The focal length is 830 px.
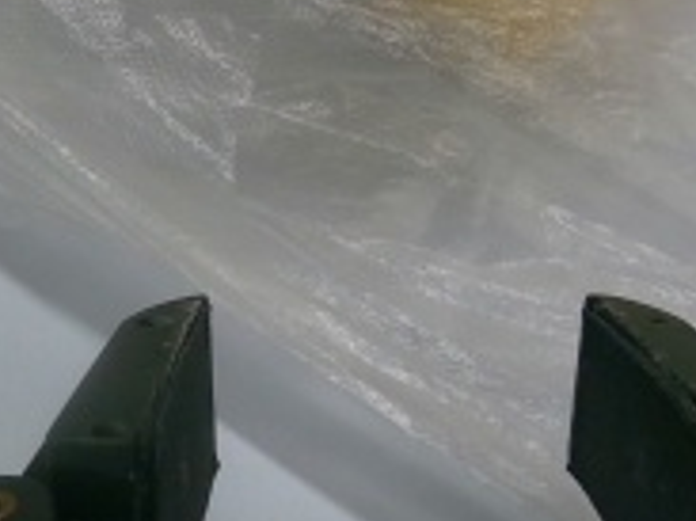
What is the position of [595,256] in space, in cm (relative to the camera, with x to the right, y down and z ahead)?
(5.1, -0.1, 17.3)

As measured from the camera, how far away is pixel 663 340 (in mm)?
88

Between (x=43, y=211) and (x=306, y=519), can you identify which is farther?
(x=43, y=211)

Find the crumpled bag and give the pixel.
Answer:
(458, 161)

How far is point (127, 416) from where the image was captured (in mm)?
74

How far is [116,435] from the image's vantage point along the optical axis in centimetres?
7.1

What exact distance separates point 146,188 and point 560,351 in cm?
10.4

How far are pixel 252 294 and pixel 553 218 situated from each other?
67mm

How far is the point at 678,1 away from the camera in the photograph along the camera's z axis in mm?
202

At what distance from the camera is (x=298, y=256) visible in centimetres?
18.7

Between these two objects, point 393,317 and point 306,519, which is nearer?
point 306,519

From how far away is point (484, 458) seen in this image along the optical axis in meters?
0.144

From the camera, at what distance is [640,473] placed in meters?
0.084

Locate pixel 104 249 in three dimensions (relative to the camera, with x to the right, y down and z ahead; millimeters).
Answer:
(-56, -2, 192)

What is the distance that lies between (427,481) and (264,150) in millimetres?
94

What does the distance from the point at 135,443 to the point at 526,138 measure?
14.0cm

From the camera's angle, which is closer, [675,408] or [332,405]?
[675,408]

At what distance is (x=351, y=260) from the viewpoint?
18.5cm
